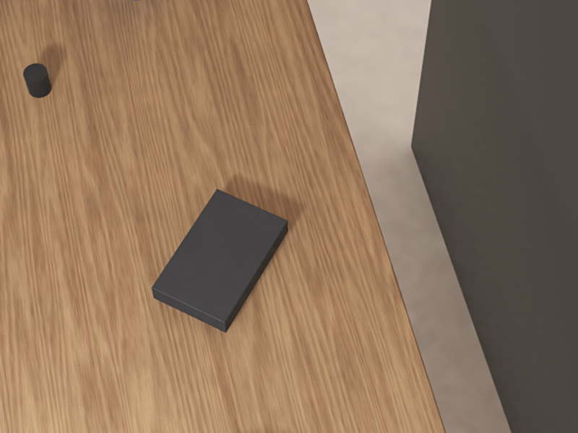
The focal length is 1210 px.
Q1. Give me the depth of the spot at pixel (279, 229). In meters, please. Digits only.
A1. 1.32

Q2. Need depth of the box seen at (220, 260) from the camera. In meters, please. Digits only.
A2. 1.30

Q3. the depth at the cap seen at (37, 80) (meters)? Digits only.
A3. 1.42

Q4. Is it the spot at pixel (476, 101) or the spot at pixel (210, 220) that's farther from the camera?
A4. spot at pixel (476, 101)

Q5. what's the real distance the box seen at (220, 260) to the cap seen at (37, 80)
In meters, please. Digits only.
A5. 0.33

